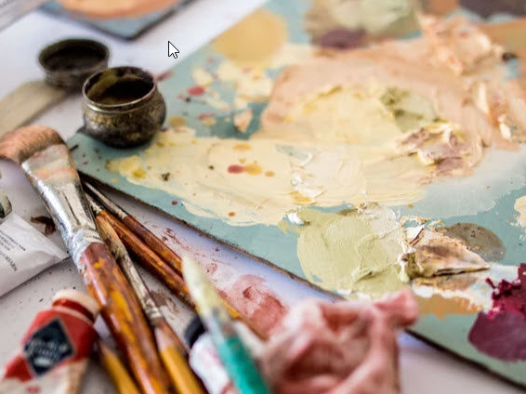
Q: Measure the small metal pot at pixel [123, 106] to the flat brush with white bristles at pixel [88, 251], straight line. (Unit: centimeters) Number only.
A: 8.4
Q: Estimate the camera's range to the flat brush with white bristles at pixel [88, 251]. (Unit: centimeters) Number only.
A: 41.1
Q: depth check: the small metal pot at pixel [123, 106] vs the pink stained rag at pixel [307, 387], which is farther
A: small metal pot
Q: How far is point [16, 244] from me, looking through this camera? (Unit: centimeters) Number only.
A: 42.6
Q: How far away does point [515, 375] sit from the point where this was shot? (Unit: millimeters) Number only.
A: 374
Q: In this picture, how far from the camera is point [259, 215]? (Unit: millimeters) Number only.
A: 441
